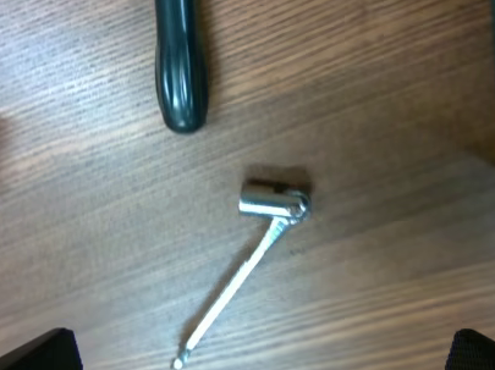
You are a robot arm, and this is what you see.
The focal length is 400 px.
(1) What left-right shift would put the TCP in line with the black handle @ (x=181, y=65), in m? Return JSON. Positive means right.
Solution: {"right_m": -0.035}
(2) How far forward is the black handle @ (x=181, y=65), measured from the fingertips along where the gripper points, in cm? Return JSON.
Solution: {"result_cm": 10.1}
